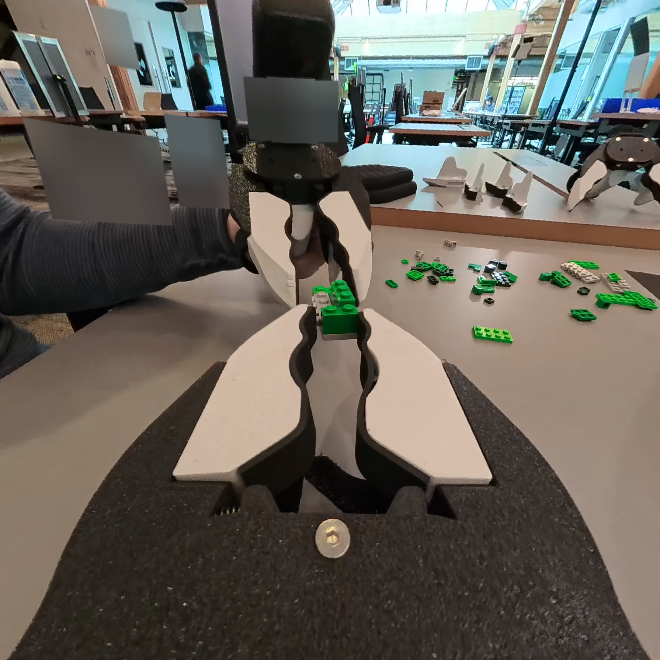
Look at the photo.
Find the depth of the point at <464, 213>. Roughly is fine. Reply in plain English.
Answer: The depth of the point at <464, 213> is 19 inches.
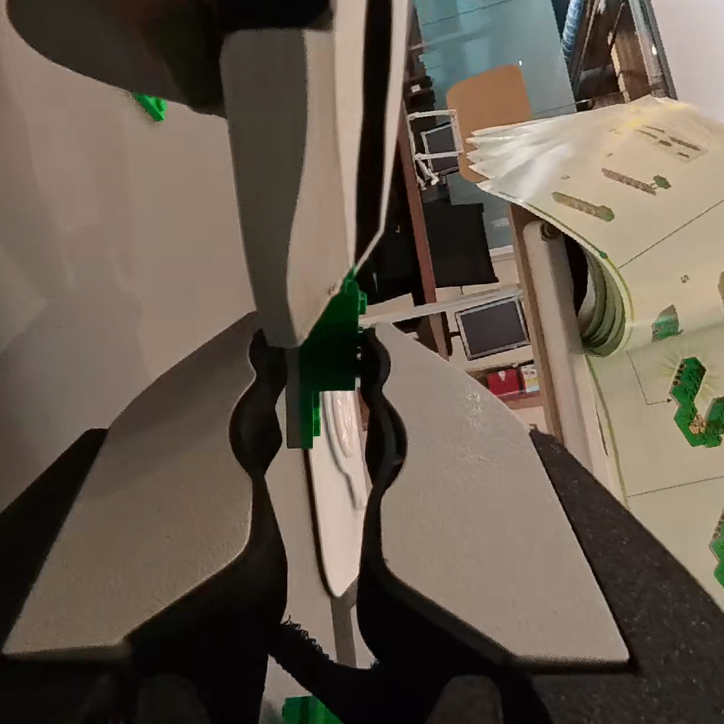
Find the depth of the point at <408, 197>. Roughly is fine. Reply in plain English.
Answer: The depth of the point at <408, 197> is 68 inches.
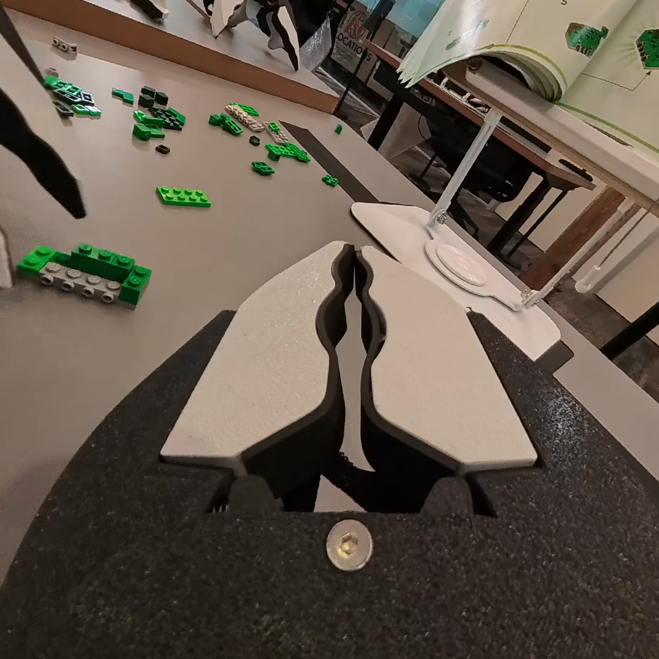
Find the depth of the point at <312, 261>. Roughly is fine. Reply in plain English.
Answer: The depth of the point at <312, 261> is 4 inches.
